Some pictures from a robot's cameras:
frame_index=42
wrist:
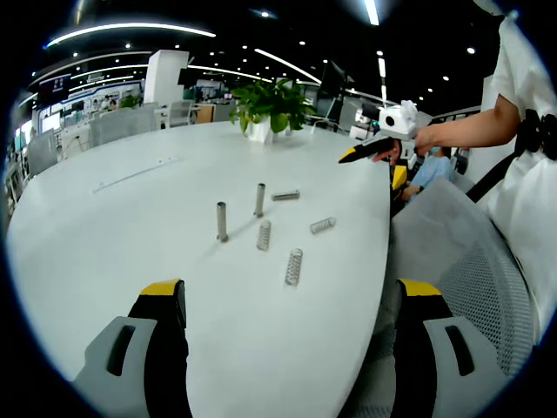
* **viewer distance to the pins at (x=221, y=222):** 224 mm
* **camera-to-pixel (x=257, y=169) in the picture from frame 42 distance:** 487 mm
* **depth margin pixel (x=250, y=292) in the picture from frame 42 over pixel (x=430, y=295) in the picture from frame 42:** 116 mm
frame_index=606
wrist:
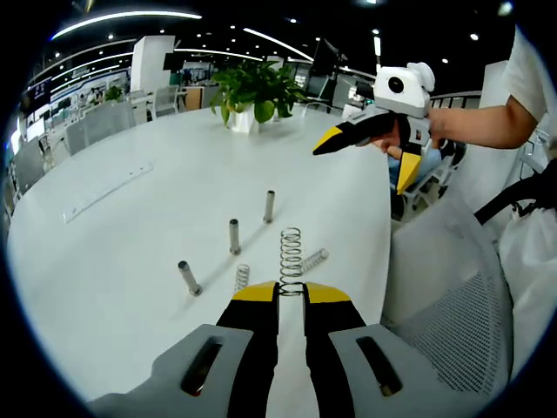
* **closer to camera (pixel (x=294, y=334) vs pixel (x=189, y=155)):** pixel (x=294, y=334)
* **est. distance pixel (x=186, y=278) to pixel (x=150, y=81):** 5926 mm
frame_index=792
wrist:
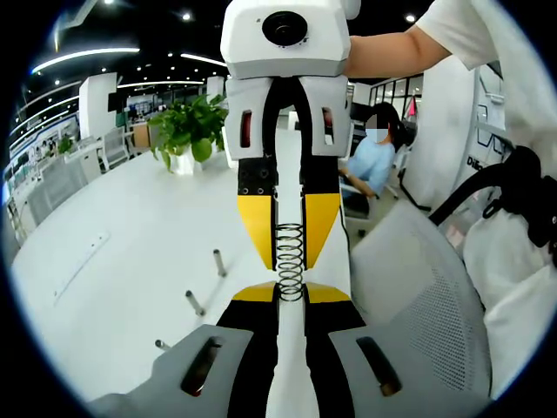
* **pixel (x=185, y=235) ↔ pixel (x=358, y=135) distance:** 2708 mm
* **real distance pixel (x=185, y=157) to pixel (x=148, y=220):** 295 mm
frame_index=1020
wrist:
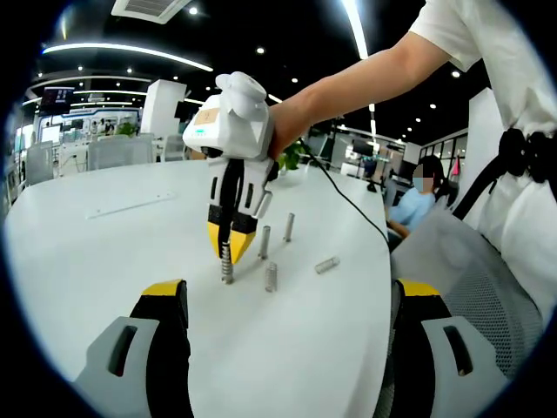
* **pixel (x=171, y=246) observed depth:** 263 mm
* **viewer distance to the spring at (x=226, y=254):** 206 mm
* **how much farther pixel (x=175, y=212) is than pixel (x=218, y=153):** 222 mm
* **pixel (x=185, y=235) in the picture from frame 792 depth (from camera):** 359 mm
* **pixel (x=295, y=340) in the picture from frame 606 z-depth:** 163 mm
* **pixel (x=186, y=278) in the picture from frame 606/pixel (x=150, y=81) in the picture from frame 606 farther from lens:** pixel (x=150, y=81) in the picture from frame 606
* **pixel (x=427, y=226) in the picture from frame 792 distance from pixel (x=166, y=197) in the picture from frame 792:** 639 mm
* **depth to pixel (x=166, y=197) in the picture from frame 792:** 481 mm
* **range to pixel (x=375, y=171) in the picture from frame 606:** 601 mm
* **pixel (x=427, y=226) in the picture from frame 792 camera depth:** 217 mm
